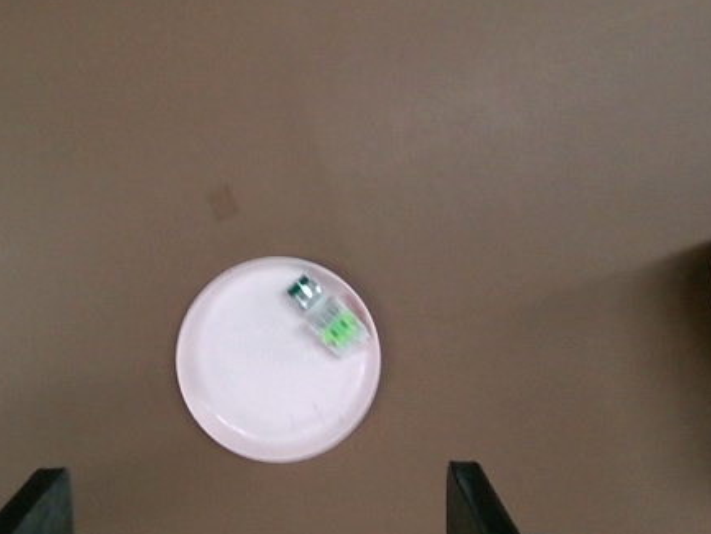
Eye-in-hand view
Please report the distance between the lens and point (206,327). I need it in centimetres. Write numbers in words.
Fifty-eight centimetres

Please report the distance between the lens and point (600,378). I need it in centimetres. Write numbers in words.
Sixty-five centimetres

Please report the distance between the lens and point (595,462). I need it in centimetres. Write numbers in words.
Sixty-five centimetres

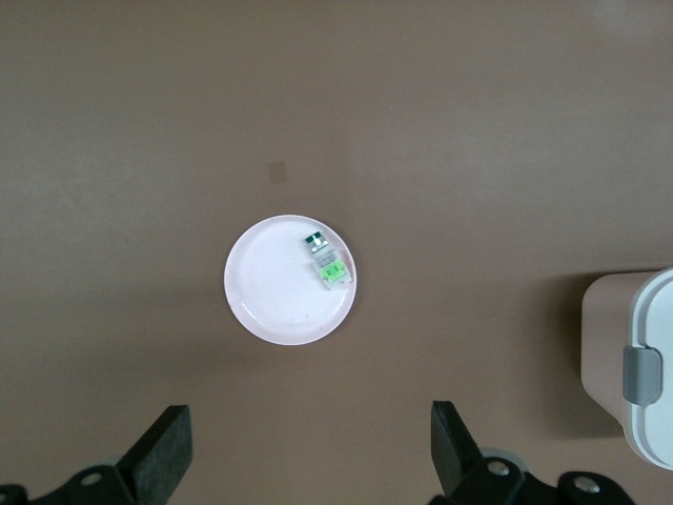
Please report the distance between the lens and point (267,28). I need it in centimetres. Write numbers in words.
Fifty-five centimetres

Please report the distance between the lens and point (151,99). I need it in centimetres. Write numbers in words.
Fifty-six centimetres

Please report the distance between the lens and point (614,134). I need it in centimetres. Write numbers in words.
Fifty-eight centimetres

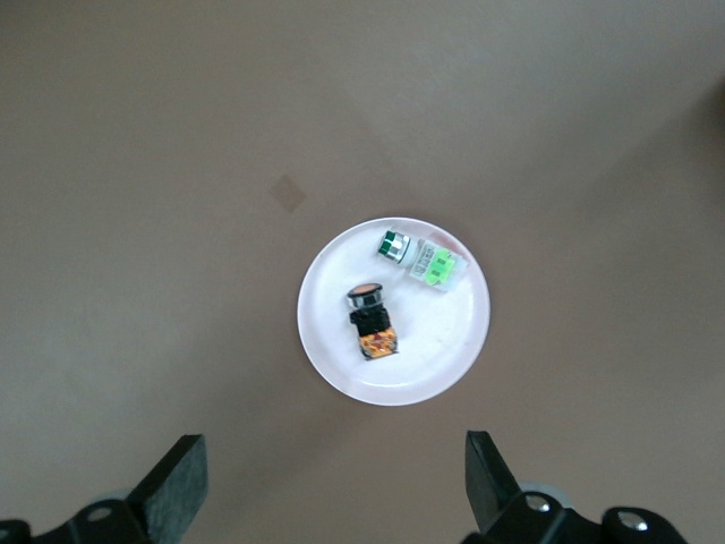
Please report the distance between the lens and point (335,120). I need it in centimetres. Write numbers in words.
Forty-one centimetres

Please report the distance between the lens and point (522,398). I need it in centimetres. Write numbers in words.
Forty-six centimetres

Please report the distance between the lens and point (674,194). I need it in centimetres. Write numbers in words.
Forty-four centimetres

